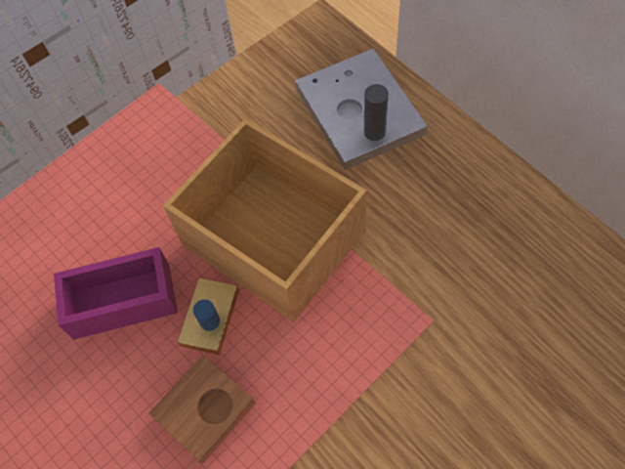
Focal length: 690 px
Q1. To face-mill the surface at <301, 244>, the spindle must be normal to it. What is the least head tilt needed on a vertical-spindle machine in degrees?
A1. 0°

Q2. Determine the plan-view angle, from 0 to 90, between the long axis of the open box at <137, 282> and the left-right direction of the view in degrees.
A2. 14°

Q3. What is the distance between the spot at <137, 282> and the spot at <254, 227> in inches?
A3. 5 inches

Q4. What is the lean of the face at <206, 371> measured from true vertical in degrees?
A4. 90°

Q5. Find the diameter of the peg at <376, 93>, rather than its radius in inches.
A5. 1 inch

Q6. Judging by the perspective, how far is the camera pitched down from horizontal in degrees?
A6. 62°

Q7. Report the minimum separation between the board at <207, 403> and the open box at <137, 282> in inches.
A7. 2 inches

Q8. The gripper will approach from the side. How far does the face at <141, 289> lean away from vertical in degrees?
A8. 90°

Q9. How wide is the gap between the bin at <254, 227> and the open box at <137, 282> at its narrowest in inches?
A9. 1 inch

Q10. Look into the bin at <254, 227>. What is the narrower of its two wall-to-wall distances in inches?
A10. 4 inches

